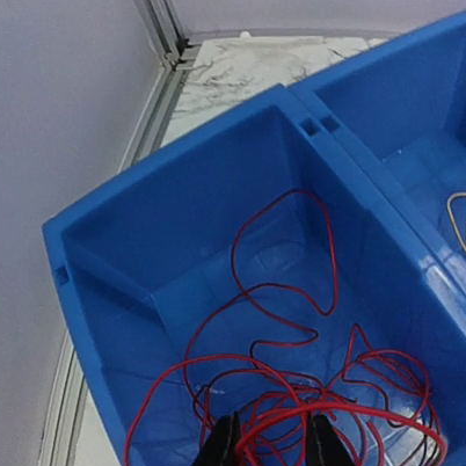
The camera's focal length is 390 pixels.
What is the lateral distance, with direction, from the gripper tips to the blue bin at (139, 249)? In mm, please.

I'd say 80 mm left.

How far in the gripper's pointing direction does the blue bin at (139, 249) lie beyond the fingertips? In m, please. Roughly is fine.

About 0.14 m along the axis.

